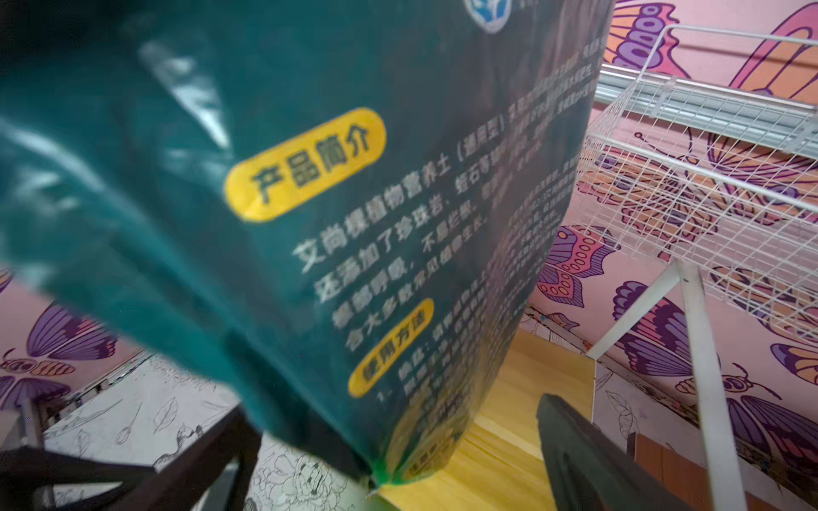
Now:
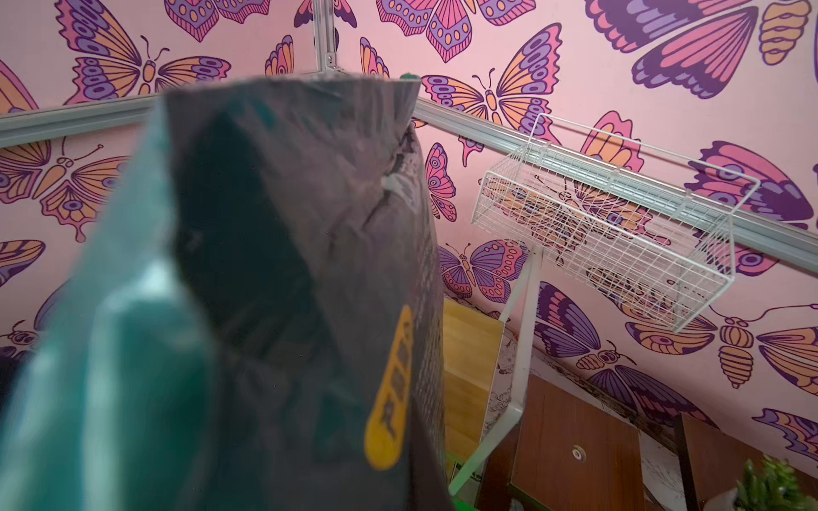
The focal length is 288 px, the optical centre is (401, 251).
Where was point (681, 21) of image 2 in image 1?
out of view
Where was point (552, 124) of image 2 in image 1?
[679, 46]
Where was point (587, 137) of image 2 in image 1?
[747, 60]
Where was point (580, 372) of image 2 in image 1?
[680, 396]
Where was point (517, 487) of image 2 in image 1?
out of view
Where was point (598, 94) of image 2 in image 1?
out of view
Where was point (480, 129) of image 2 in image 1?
hidden
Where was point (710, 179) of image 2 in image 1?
out of view
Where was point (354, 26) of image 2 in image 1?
out of view
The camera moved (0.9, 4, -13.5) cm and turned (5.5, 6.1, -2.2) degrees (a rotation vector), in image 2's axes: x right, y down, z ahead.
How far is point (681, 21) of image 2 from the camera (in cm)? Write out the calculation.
Match in image 1: out of view, so can't triangulate
Estimated depth ~ 34.4 cm
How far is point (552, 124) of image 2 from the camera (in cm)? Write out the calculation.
Match in image 1: (679, 46)
Lens distortion: small, but non-square pixels can throw off triangulation
Estimated depth ~ 47.5 cm
